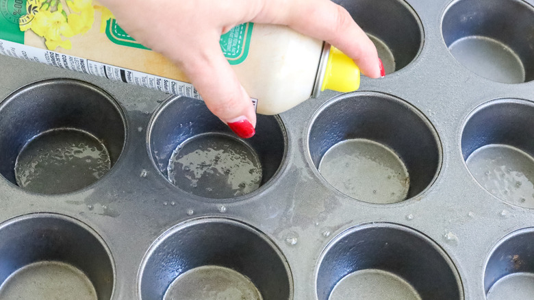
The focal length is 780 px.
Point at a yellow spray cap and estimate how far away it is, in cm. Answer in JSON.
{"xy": [340, 72], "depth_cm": 35.8}
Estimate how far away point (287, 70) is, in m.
0.34
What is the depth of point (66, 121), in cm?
45.1
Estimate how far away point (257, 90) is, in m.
0.35
